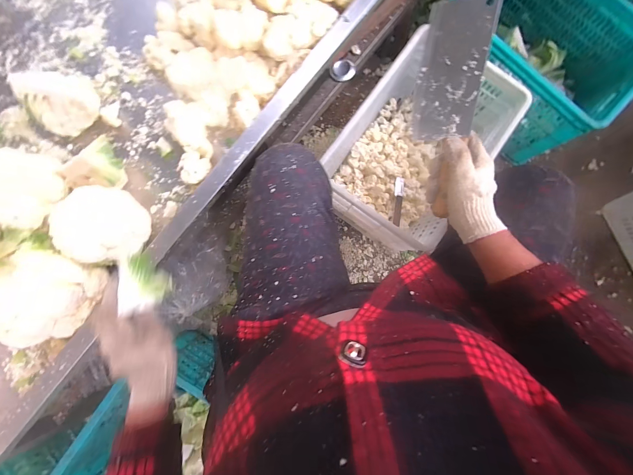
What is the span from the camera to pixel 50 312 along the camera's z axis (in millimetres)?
415

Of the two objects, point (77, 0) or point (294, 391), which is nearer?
point (294, 391)

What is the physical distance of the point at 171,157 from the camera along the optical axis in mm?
544

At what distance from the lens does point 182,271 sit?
59.8cm

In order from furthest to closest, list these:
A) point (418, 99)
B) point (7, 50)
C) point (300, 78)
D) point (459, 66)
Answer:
point (7, 50), point (300, 78), point (418, 99), point (459, 66)

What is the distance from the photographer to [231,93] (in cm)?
52.2

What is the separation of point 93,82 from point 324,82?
518 mm

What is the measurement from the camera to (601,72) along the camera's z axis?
0.827 meters

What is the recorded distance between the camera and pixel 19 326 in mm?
406

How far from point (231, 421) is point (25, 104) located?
0.661 meters

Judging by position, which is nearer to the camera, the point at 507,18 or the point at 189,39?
the point at 189,39

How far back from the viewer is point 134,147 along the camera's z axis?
547mm

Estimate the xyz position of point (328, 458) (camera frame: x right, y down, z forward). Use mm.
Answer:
(8, 143, 173)

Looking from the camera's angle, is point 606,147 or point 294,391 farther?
point 606,147

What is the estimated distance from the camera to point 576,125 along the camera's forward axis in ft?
2.327

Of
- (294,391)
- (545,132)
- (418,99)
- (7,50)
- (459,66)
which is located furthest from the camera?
(545,132)

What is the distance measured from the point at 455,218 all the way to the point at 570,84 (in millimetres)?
953

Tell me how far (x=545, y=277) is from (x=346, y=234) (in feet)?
2.037

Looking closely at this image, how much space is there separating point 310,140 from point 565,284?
0.796 metres

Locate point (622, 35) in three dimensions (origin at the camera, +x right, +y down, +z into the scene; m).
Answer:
(0.867, -0.572, 0.758)

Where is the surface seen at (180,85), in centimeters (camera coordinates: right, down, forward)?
(-27.3, -30.5, 53.6)

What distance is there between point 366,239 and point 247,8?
0.663 m

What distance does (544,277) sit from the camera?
0.313 metres
